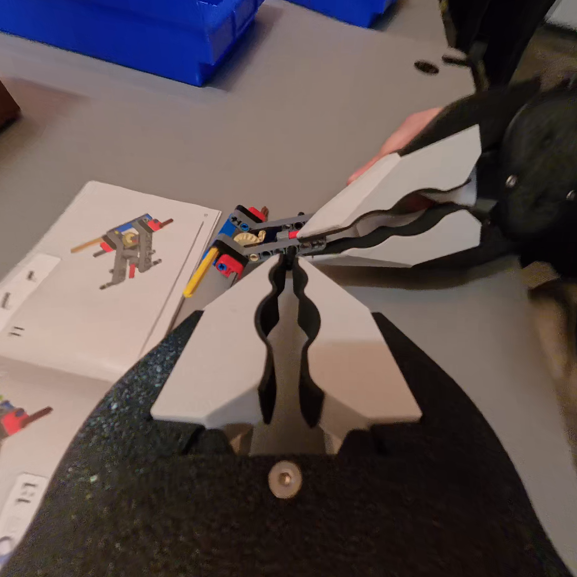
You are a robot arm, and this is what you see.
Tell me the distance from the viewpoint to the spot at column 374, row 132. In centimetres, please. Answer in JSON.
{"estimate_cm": 29.1}
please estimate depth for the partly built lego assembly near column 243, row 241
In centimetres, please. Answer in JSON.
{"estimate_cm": 16.7}
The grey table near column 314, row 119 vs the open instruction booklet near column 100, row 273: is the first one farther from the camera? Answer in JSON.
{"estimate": true}
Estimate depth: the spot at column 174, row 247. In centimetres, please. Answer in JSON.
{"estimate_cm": 19.7}
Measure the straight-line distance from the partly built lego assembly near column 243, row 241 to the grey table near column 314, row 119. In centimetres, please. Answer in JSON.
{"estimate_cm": 19.9}
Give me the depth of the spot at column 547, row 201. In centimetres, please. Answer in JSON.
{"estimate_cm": 15.3}
